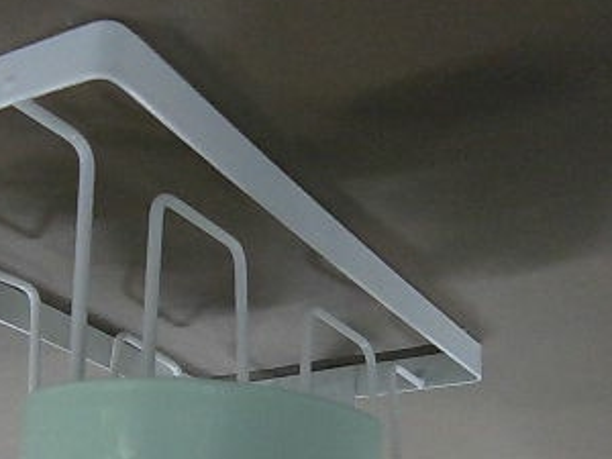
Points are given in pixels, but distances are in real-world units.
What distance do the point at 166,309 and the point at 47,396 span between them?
176 mm

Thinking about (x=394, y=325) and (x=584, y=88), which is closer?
(x=584, y=88)

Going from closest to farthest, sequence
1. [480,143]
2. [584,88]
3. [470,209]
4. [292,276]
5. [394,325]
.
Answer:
[584,88]
[480,143]
[470,209]
[292,276]
[394,325]

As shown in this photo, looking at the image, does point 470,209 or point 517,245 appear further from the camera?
point 517,245

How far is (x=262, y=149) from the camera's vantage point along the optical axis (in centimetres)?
24.9

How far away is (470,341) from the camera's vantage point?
14.25 inches

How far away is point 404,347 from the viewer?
0.376m

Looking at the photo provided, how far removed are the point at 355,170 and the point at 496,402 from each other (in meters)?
0.221

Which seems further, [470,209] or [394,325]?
[394,325]

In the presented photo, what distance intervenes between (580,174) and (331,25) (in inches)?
3.52

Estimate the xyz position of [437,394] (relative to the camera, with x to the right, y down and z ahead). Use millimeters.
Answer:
(60, 75, 430)

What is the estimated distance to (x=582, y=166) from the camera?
25.4 centimetres

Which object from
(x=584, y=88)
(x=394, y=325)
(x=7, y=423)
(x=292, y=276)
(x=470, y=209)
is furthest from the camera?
(x=7, y=423)

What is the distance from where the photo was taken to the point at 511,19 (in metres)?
0.203

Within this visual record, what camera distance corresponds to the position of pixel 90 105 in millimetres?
233

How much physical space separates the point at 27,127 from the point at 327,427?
12.0 cm

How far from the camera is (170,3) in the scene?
19.9 centimetres

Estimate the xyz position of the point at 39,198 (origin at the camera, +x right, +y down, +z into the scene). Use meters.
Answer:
(-0.077, -0.009, 0.275)

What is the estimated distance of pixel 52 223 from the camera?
11.35 inches

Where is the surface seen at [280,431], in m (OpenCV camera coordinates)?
(-0.004, 0.035, 0.164)

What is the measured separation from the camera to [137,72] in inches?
8.03

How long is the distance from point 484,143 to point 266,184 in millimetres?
56
